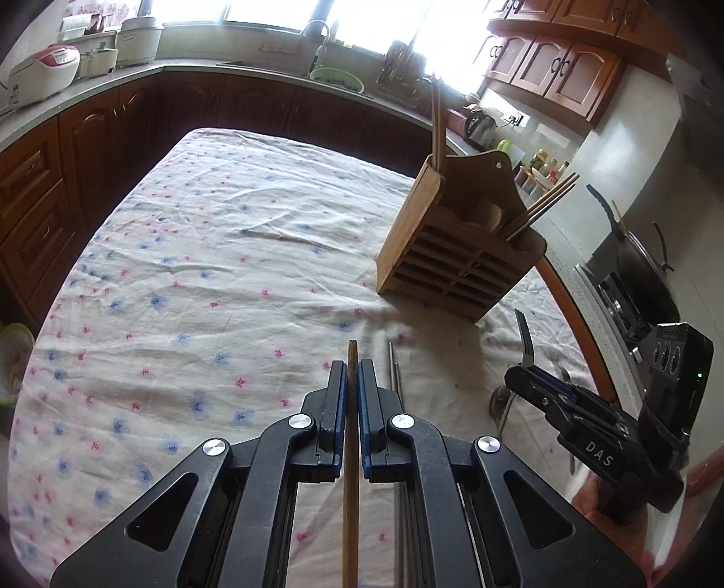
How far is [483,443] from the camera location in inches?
2.37

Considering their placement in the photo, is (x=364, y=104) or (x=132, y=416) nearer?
(x=132, y=416)

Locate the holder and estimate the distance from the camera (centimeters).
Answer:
(457,266), 26.5 centimeters

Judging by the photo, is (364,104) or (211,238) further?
(364,104)

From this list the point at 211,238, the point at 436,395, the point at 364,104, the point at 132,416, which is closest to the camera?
the point at 132,416

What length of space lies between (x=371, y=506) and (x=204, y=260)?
0.825 feet

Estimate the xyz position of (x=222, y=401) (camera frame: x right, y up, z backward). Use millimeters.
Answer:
(-86, -72, -169)

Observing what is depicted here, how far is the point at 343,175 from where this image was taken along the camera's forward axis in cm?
45.6

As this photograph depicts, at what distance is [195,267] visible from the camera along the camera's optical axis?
0.229 m

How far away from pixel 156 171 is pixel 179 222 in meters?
0.141

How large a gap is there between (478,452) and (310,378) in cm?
16.3

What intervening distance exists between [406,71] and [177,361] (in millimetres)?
1807

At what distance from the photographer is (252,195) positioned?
0.330 metres

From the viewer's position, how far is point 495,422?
0.237 m

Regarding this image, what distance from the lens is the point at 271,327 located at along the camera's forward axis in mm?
223

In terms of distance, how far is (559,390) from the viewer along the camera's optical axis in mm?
157

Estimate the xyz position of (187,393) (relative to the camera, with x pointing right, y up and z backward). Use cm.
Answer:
(-11.1, -6.6, -16.1)

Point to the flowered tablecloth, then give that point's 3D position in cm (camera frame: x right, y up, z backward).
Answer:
[202, 279], at (-13.0, 1.5, -22.6)

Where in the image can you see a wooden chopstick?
[350,470]

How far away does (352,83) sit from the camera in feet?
4.012
